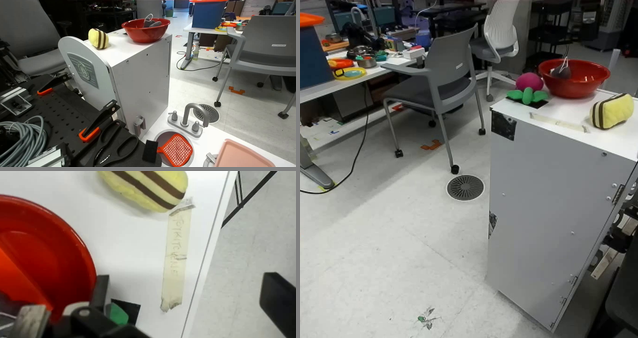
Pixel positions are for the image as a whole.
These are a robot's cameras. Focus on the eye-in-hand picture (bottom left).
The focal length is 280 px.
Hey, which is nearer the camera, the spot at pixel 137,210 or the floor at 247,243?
The spot at pixel 137,210
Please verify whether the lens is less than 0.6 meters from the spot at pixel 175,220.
Yes
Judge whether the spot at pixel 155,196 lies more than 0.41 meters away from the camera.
No
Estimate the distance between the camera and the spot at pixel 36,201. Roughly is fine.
0.27 meters
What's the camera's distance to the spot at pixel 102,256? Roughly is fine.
0.29 meters
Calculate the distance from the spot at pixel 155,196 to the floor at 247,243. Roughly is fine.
1.11 meters
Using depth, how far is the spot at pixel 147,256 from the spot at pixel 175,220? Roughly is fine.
0.05 meters
